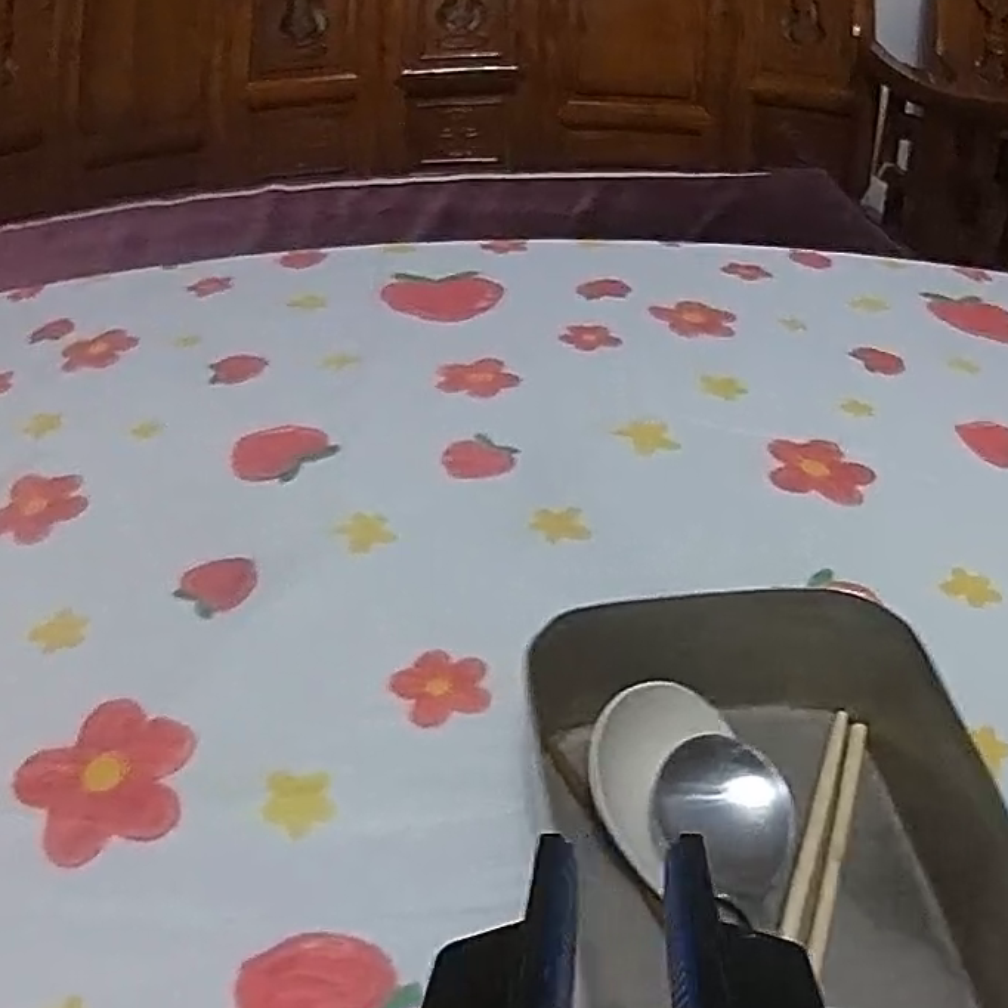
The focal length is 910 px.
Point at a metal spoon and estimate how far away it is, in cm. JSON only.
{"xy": [717, 789], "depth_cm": 26.3}
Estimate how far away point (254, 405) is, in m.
0.45
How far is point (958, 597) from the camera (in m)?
0.38
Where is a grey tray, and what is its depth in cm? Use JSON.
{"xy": [948, 949], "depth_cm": 25.5}
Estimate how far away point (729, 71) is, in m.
1.11
